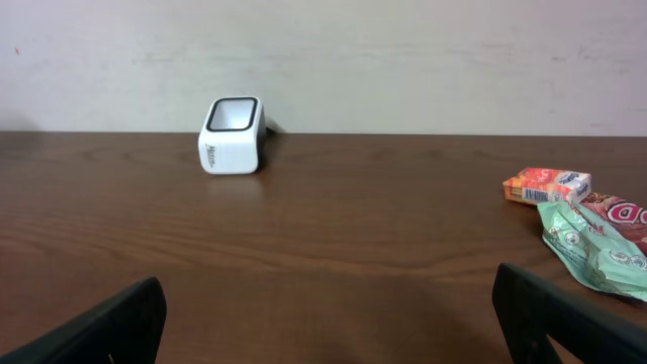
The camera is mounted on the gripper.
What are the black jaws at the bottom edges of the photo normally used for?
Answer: Gripping and picking up objects
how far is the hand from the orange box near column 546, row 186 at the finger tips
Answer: about 37.5 cm
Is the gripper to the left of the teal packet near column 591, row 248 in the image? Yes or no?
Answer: yes
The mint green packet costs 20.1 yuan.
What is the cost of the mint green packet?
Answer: The mint green packet costs 20.1 yuan.
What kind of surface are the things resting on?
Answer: A dark brown wooden surface
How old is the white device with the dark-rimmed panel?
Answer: I can't tell its age from a photo.
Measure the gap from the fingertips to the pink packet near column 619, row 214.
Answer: about 38.2 cm
